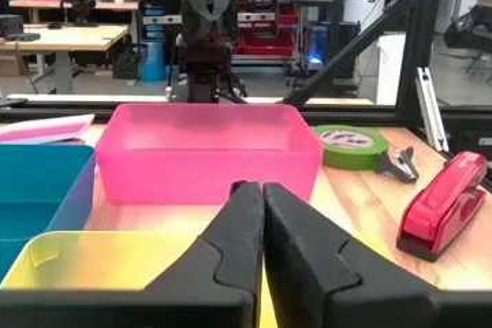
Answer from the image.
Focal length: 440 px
**sideways + vertical offset from gripper axis to the red stapler
[centimetres] Roughly is fine. Leave out the unit. Count right and up as positive.**
20, -16

**How far must the end effector move forward until its tips are level with the red stapler? [centimetres] Roughly is fine. Leave out the unit.**
27

